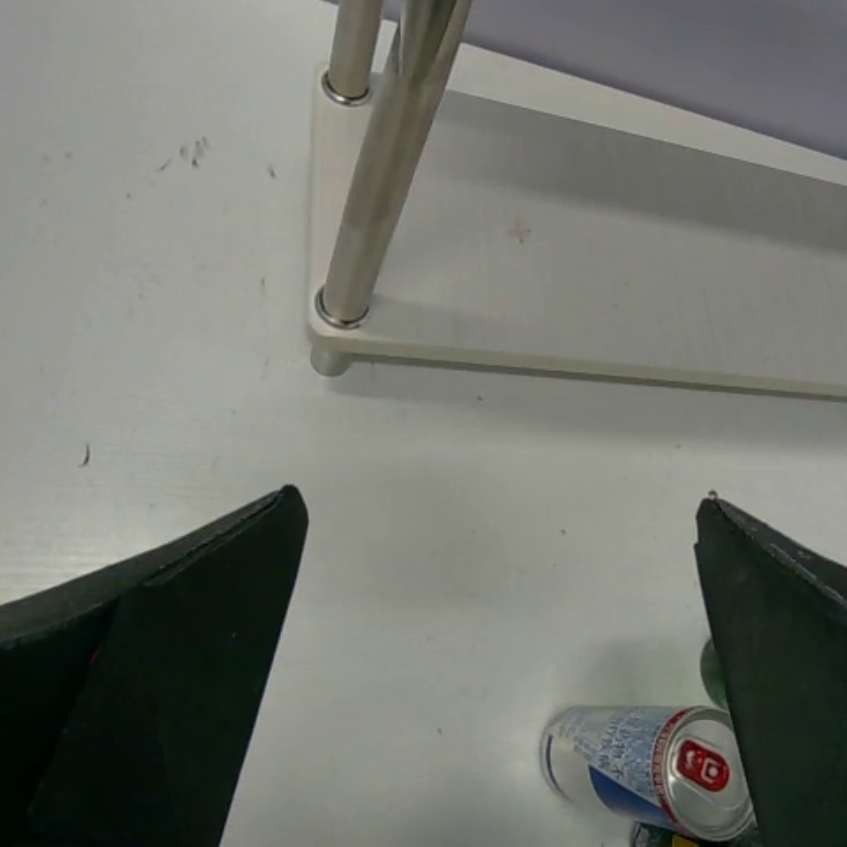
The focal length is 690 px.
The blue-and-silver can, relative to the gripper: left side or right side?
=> right
